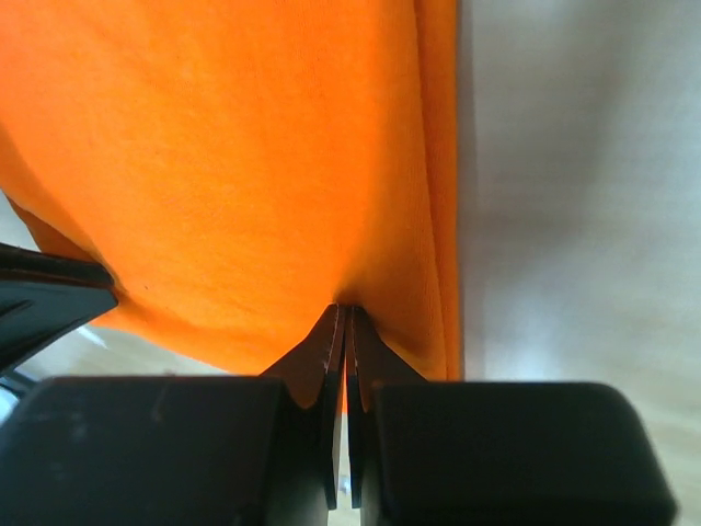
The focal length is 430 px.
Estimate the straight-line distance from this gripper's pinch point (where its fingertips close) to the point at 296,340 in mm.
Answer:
38

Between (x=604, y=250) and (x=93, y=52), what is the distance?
164 millimetres

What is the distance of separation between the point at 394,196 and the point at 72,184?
0.16 meters

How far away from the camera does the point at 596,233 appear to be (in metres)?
0.10

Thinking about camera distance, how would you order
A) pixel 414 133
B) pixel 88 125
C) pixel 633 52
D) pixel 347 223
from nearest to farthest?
pixel 633 52
pixel 414 133
pixel 347 223
pixel 88 125

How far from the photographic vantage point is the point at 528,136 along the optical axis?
9.5cm

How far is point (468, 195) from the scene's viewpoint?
11.0cm

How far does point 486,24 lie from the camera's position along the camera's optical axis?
86 millimetres

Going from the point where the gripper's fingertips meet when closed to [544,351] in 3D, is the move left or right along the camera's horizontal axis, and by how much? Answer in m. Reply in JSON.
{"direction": "right", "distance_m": 0.060}

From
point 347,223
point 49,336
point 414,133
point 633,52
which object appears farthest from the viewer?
point 49,336

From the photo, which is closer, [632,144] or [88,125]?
[632,144]

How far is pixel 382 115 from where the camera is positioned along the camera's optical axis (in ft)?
0.34

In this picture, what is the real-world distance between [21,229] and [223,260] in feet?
0.62

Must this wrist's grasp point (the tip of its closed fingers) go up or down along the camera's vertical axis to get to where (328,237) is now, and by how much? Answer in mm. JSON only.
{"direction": "up", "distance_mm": 26}

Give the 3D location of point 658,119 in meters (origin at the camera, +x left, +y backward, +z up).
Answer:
(-0.059, -0.082, 0.027)

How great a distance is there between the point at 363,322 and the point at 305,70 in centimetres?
6.8

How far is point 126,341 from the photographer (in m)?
0.29

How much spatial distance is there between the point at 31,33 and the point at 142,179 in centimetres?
5.8

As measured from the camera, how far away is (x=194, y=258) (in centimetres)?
17.7

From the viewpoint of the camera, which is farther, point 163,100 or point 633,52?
point 163,100

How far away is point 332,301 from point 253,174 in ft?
0.17

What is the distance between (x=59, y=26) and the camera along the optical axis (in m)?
0.14

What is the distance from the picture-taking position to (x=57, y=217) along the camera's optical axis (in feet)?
0.70

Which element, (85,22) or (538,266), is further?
(85,22)

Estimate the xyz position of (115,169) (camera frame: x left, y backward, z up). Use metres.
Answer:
(0.094, -0.169, 0.037)

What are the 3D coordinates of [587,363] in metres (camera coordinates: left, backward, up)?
(-0.068, -0.122, -0.029)

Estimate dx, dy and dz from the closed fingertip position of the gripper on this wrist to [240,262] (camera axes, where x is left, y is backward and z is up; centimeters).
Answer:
(4.0, -1.4, 1.8)
